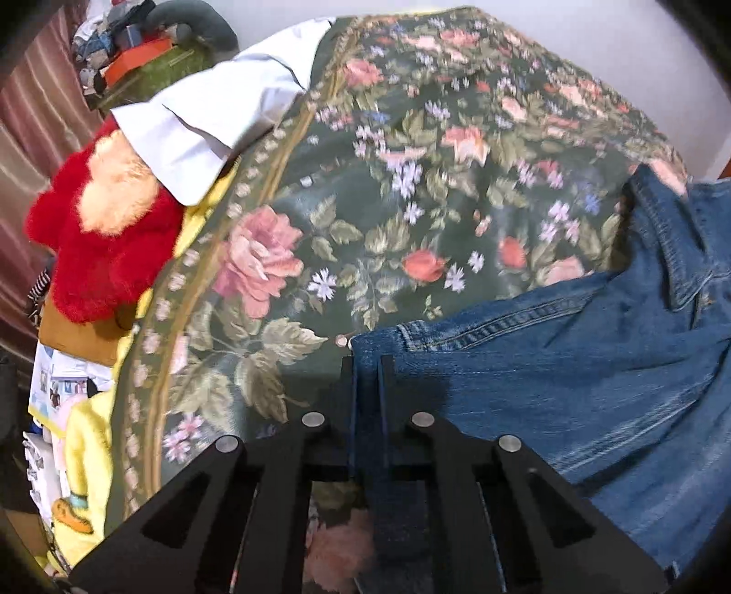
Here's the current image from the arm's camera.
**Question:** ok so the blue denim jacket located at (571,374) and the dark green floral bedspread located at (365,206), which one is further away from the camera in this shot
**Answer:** the dark green floral bedspread

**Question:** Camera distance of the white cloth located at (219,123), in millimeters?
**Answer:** approximately 236 millimeters

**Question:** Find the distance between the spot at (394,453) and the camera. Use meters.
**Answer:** approximately 0.065 meters

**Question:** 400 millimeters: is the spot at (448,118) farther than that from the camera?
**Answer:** no

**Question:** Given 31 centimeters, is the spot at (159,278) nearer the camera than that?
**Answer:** yes

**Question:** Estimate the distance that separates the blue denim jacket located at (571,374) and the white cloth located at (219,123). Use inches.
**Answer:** approximately 14.7 inches

